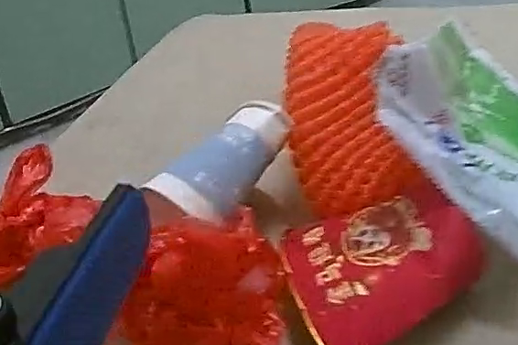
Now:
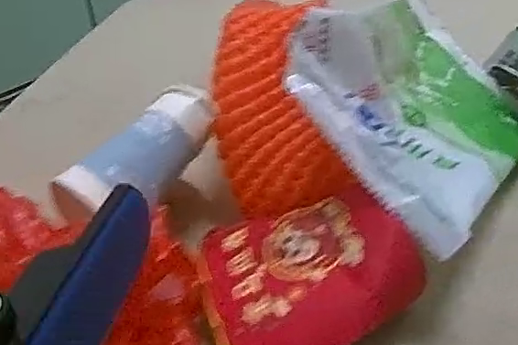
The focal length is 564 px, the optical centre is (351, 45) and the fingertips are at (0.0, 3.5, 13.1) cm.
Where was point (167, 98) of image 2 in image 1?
[246, 112]
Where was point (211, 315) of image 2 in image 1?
[296, 299]
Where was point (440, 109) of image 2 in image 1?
[491, 124]
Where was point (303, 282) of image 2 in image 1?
[379, 268]
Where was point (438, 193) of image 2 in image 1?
[515, 206]
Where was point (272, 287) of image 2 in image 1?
[350, 274]
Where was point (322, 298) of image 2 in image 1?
[396, 281]
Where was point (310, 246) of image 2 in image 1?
[383, 238]
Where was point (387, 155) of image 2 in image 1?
[468, 176]
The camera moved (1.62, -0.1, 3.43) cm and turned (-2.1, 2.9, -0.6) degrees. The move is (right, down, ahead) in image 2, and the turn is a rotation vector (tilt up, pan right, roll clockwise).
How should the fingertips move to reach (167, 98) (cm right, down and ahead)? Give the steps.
In image 1: (246, 112)
Lens distortion: too large to triangulate
Depth ≈ 25.7 cm
Right of the camera ≈ -8.7 cm
Down from the camera ≈ 2.5 cm
From the fingertips = (right, down, depth) - fingertips = (-8.7, 2.5, 25.7) - (0.0, 3.5, 13.1) = (-8.7, -1.0, 12.6) cm
Between the fingers? no
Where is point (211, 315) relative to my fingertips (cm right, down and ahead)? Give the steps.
In image 1: (296, 299)
Lens distortion: too large to triangulate
Depth ≈ 18.4 cm
Right of the camera ≈ -5.1 cm
Down from the camera ≈ 9.8 cm
From the fingertips = (right, down, depth) - fingertips = (-5.1, 9.8, 18.4) - (0.0, 3.5, 13.1) = (-5.1, 6.3, 5.3) cm
Between the fingers? no
